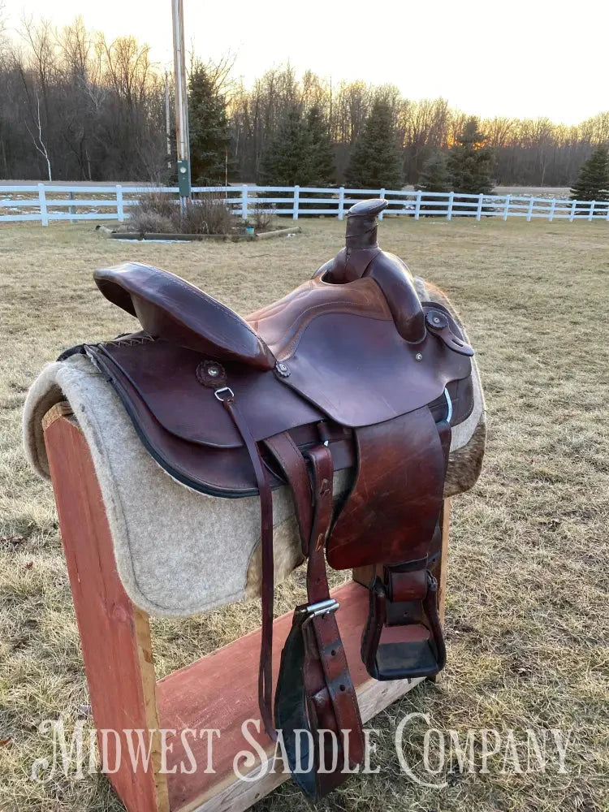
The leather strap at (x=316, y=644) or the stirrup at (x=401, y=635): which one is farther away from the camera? The farther one is the stirrup.
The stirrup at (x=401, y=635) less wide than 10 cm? No.
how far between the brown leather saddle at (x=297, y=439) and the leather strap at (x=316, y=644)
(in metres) I get 0.310 m.
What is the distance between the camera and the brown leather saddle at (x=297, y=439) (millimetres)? 1003 mm, roughly.
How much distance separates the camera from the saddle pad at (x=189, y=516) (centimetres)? About 92.8 cm.
